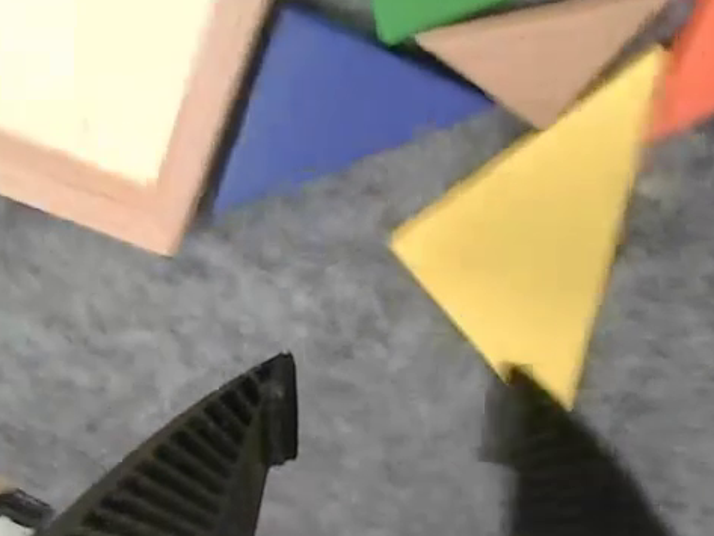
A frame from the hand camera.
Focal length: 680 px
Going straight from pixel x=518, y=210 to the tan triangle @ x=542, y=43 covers 37 mm.
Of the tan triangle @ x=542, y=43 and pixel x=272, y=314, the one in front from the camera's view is the tan triangle @ x=542, y=43.
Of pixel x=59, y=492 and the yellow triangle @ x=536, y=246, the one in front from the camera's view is the yellow triangle @ x=536, y=246.
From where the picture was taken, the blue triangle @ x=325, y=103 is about 145 mm away.
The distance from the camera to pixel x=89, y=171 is 153 mm.
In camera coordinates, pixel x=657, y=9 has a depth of 136 mm.
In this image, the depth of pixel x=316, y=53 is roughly 140 mm.
